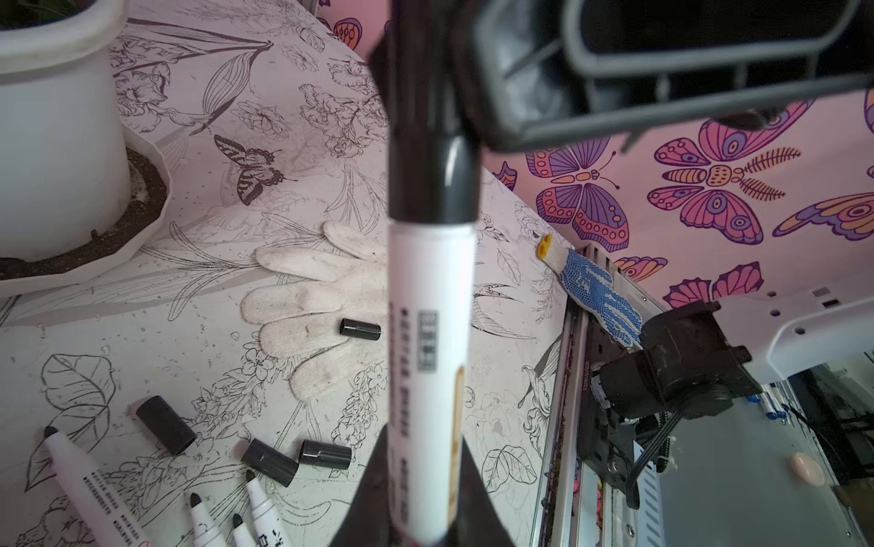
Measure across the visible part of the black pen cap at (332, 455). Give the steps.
Physical span ≈ 3.5 cm
Opposite edges: (300, 451), (351, 458)
Span in the image = √((351 - 300)² + (458 - 451)²) = 51 px
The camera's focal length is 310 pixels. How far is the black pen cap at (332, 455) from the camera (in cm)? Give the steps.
Depth = focal length × physical span / span in the image = 310 × 3.5 / 51 = 21.3 cm
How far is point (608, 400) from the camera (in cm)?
36.1
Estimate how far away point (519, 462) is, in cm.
29.0
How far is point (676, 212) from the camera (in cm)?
52.4
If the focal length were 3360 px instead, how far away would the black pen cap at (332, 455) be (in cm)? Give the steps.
Depth = focal length × physical span / span in the image = 3360 × 3.5 / 51 = 230.6 cm
